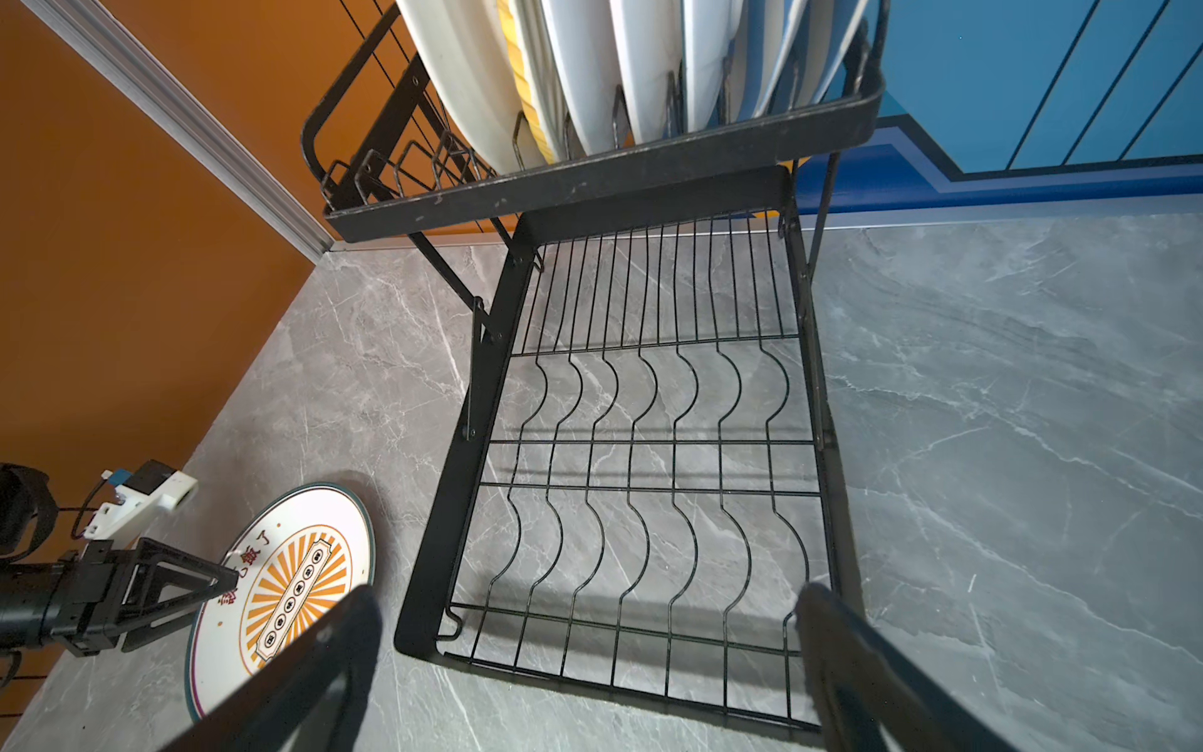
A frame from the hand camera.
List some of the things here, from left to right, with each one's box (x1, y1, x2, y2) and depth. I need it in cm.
1. white plate: [185, 484, 375, 720]; 43.3 cm
2. black metal dish rack: [302, 0, 888, 744]; 36.1 cm
3. white plate: [397, 0, 544, 174]; 16.3 cm
4. white plate: [497, 0, 566, 163]; 14.9 cm
5. white plate: [543, 0, 621, 155]; 15.3 cm
6. white plate: [610, 0, 682, 144]; 14.9 cm
7. white plate: [683, 0, 744, 132]; 14.6 cm
8. white plate: [737, 0, 789, 120]; 15.9 cm
9. white plate: [771, 0, 833, 114]; 16.2 cm

